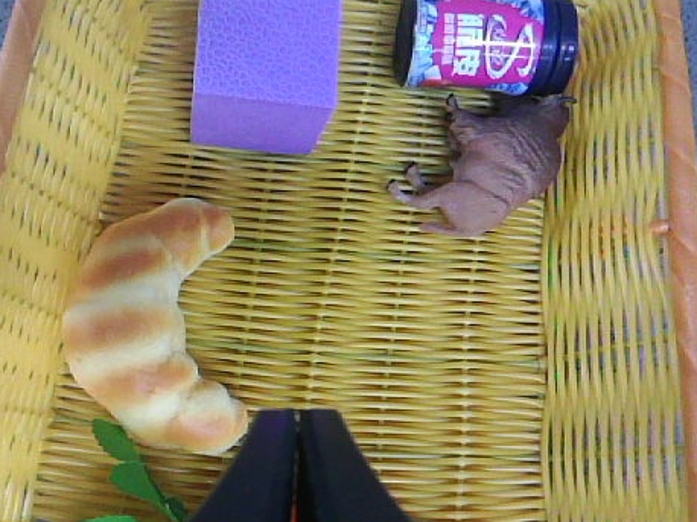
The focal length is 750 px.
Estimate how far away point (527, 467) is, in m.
0.334
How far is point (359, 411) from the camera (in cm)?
33.6
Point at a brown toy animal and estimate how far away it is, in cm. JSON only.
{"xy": [506, 154], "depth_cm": 34.6}
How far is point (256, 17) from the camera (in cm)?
31.8
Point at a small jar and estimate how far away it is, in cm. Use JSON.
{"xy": [502, 41], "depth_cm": 34.9}
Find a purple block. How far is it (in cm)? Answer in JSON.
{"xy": [265, 75], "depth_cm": 31.3}
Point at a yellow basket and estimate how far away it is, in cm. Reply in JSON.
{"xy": [516, 375], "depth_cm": 34.6}
